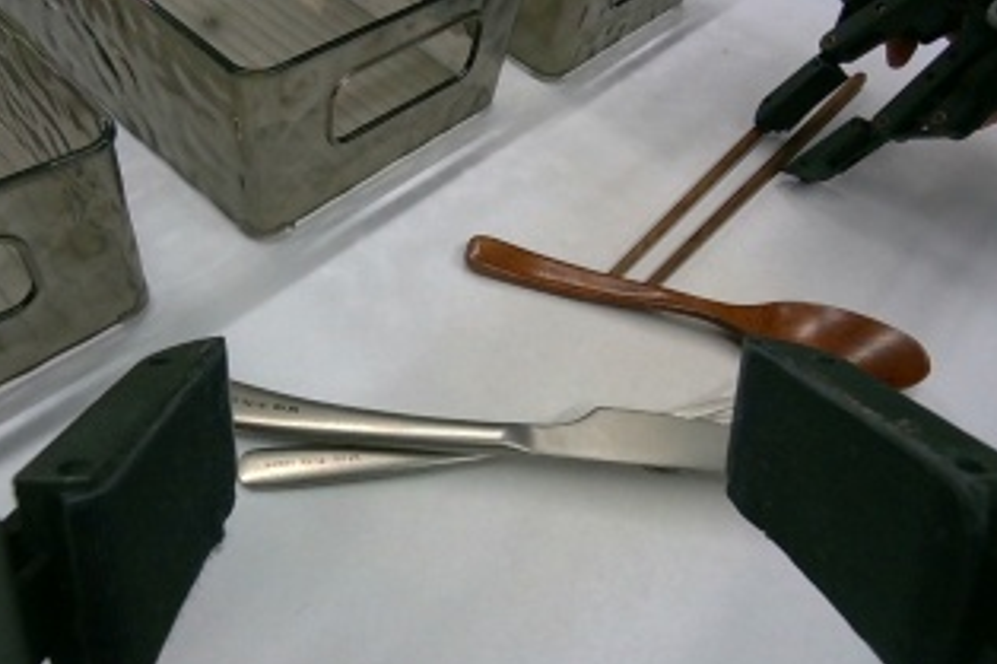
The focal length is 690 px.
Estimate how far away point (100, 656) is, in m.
0.067
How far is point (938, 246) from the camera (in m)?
0.335
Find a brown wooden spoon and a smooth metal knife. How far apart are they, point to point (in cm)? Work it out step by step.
Brown wooden spoon: at (817, 325), depth ≈ 26.8 cm
Smooth metal knife: at (376, 443), depth ≈ 22.3 cm
Difference in the image plane ≈ 17.3 cm
Depth difference = 26.8 - 22.3 = 4.5 cm
Total distance = √(difference in the image plane² + depth difference²) = √(17.3² + 4.5²) = 17.9 cm
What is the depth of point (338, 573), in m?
0.203
